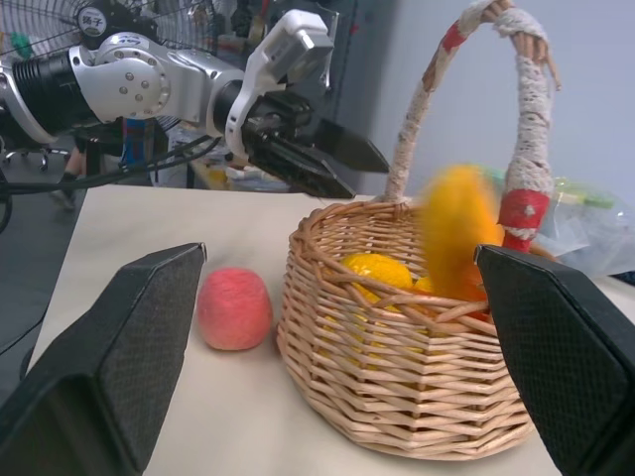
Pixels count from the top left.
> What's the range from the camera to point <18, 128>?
About 292 mm
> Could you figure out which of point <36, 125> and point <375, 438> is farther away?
Point <36, 125>
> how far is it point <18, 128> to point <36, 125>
About 13 mm
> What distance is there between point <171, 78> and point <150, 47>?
About 27 mm
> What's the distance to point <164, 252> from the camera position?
About 88 mm
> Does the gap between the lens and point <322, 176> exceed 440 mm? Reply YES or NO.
NO
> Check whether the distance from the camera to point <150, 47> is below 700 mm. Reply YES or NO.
YES
